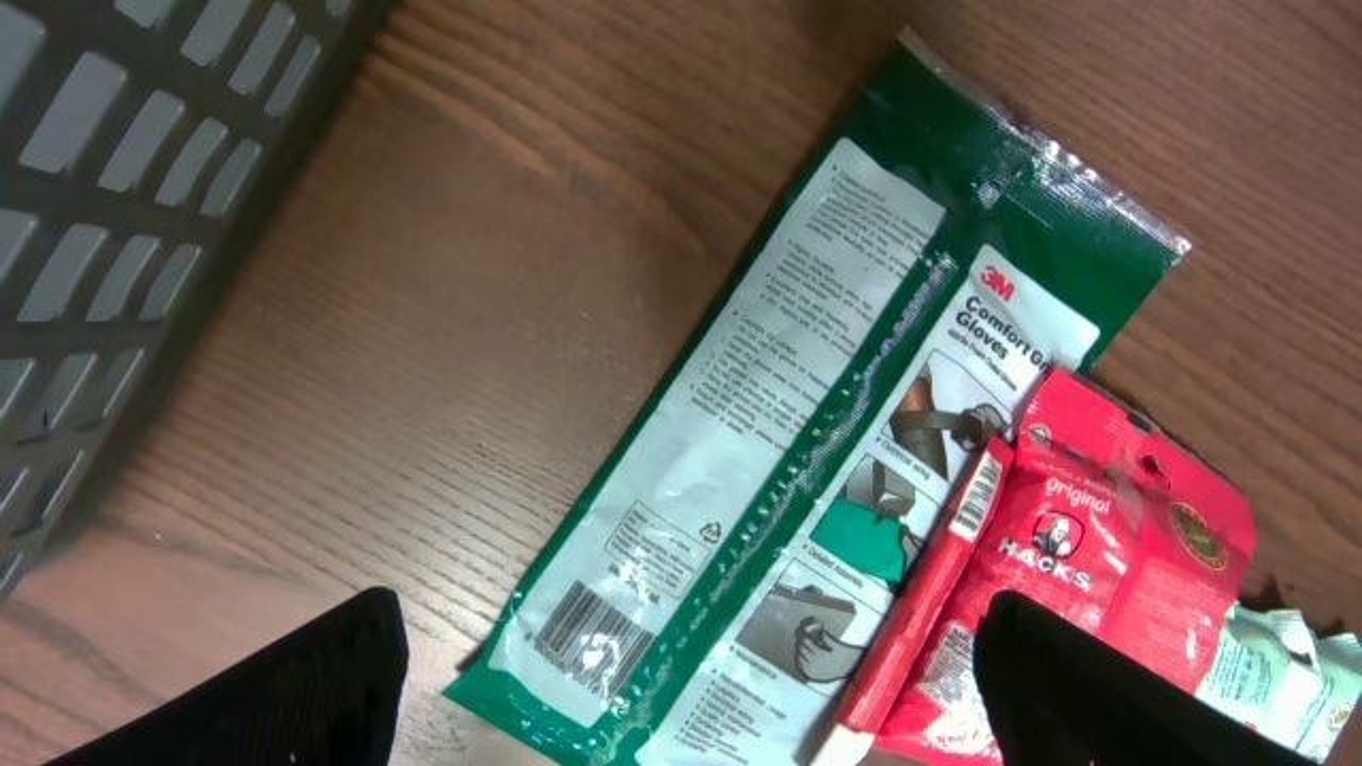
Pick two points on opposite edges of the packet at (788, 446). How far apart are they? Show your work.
True span: about 11.4 cm
Edges: (678, 364), (920, 545)
Span in the image = sqrt((920 - 678)^2 + (545 - 364)^2) = 302 px
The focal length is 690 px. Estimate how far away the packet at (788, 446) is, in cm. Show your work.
Distance from the camera = focal length * true span / span in the image = 690 * 11.4 / 302 = 26.0 cm
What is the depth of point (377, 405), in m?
0.26
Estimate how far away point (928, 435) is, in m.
0.26
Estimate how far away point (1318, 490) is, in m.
0.29
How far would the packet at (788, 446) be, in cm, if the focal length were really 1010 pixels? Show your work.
Distance from the camera = focal length * true span / span in the image = 1010 * 11.4 / 302 = 38.1 cm
